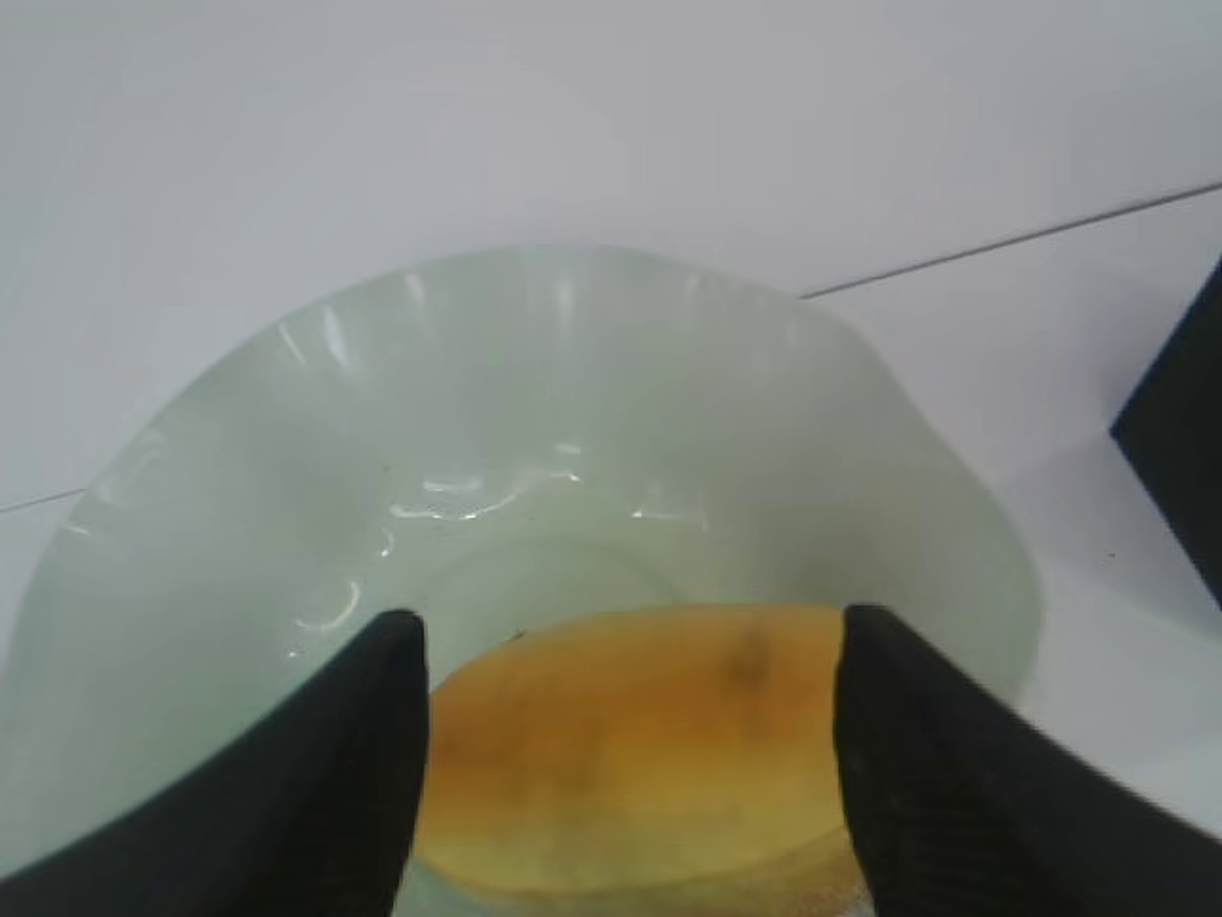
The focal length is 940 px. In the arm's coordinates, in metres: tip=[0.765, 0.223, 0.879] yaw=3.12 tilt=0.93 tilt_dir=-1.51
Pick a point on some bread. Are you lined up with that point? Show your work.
Bread: at (631, 767)
Going straight down, the gripper lands at: (656, 767)
Error right in the image: about -0.005 m
Error up in the image: about 0.001 m
Image right, in the arm's axes = (cos(yaw), sin(yaw)) = (cos(3.12), sin(3.12)) = (-1.000, 0.022)
Image up, in the arm's axes = (-sin(yaw), cos(yaw)) = (-0.022, -1.000)
Move = error right * image right + error up * image up = -0.005 * (-1.000, 0.022) + 0.001 * (-0.022, -1.000) = (0.005, -0.001) m
Goal = tip + move = (0.765, 0.223) + (0.005, -0.001) = (0.770, 0.222) m
Length of the move = sqrt(0.005^2 + (-0.001)^2) = 0.005 m
Lined up (within 0.02 m)? 0.005 < 0.02, so yes
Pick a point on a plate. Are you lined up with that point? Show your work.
Plate: at (231, 518)
Going straight down, the gripper lands at: (656, 767)
Error right in the image: about -0.104 m
Error up in the image: about 0.065 m
Image right, in the arm's axes = (cos(yaw), sin(yaw)) = (cos(3.12), sin(3.12)) = (-1.000, 0.022)
Image up, in the arm's axes = (-sin(yaw), cos(yaw)) = (-0.022, -1.000)
Move = error right * image right + error up * image up = -0.104 * (-1.000, 0.022) + 0.065 * (-0.022, -1.000) = (0.103, -0.067) m
Goal = tip + move = (0.765, 0.223) + (0.103, -0.067) = (0.868, 0.156) m
Length of the move = sqrt(0.103^2 + (-0.067)^2) = 0.123 m
Lined up (within 0.02 m)? 0.123 >= 0.02, so no
